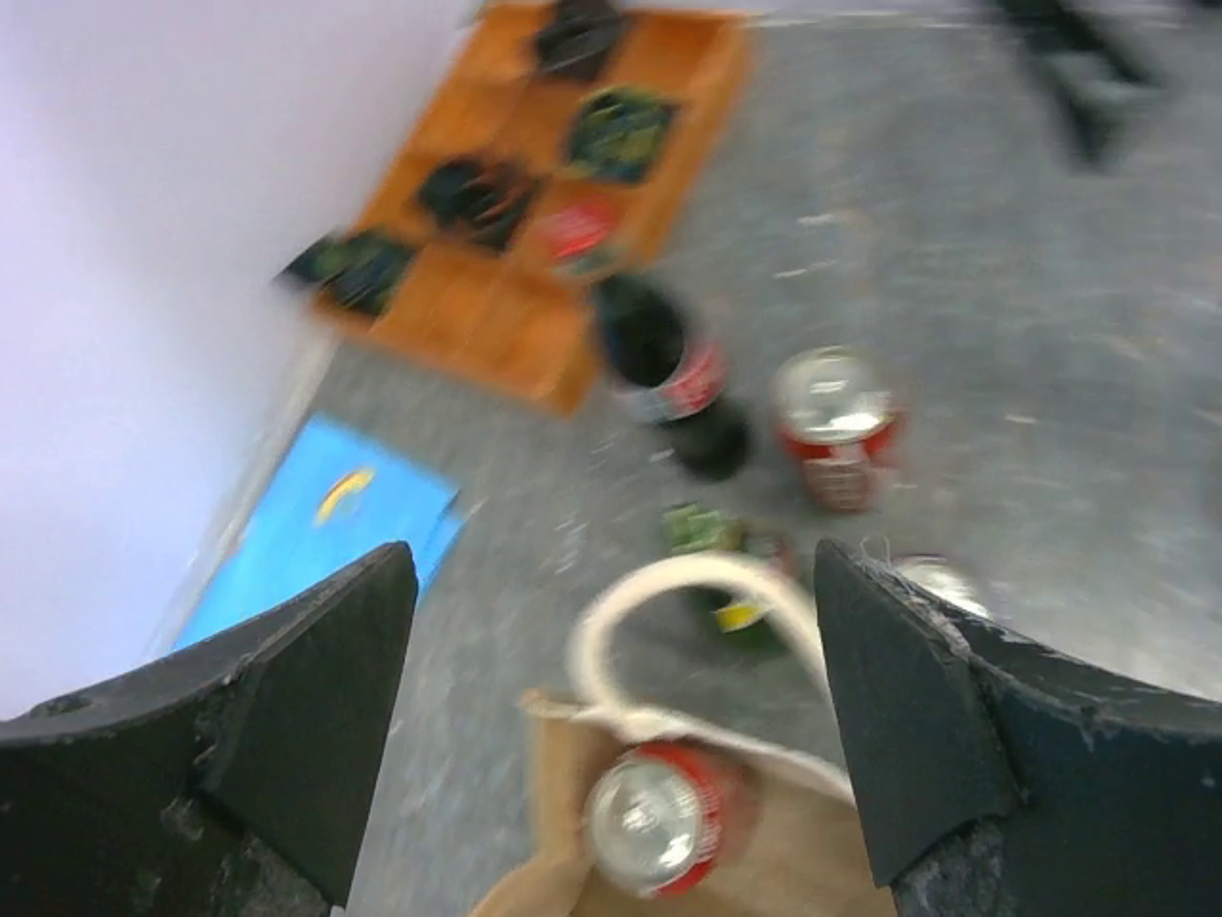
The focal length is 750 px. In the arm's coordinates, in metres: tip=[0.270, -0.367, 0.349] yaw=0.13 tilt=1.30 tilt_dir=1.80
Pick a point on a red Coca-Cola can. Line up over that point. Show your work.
Red Coca-Cola can: pixel (673, 807)
Going straight down, the gripper lands at: (819, 694)
Offset right in the picture ~ -0.057 m
Offset up in the picture ~ -0.056 m
Picture right, in the arm's axes = (cos(yaw), sin(yaw)) = (cos(0.13), sin(0.13)) = (0.992, 0.130)
Picture up, in the arm's axes = (-sin(yaw), cos(yaw)) = (-0.130, 0.992)
Move = offset right * picture right + offset up * picture up = -0.057 * (0.992, 0.130) + (-0.056) * (-0.130, 0.992) = (-0.049, -0.063) m
Target = tip + move = (0.270, -0.367) + (-0.049, -0.063) = (0.221, -0.430) m
Length of the move = sqrt((-0.049)**2 + (-0.063)**2) = 0.080 m
Lined up to begin with (within 0.02 m)? 0.080 >= 0.02, so no
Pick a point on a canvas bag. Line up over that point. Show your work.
Canvas bag: pixel (804, 868)
Going straight down, the gripper lands at: (819, 694)
Offset right in the picture ~ -0.018 m
Offset up in the picture ~ -0.091 m
Picture right, in the arm's axes = (cos(yaw), sin(yaw)) = (cos(0.13), sin(0.13)) = (0.992, 0.130)
Picture up, in the arm's axes = (-sin(yaw), cos(yaw)) = (-0.130, 0.992)
Move = offset right * picture right + offset up * picture up = -0.018 * (0.992, 0.130) + (-0.091) * (-0.130, 0.992) = (-0.006, -0.093) m
Target = tip + move = (0.270, -0.367) + (-0.006, -0.093) = (0.264, -0.460) m
Length of the move = sqrt((-0.006)**2 + (-0.093)**2) = 0.093 m
Lined up to begin with (within 0.02 m)? 0.093 >= 0.02, so no
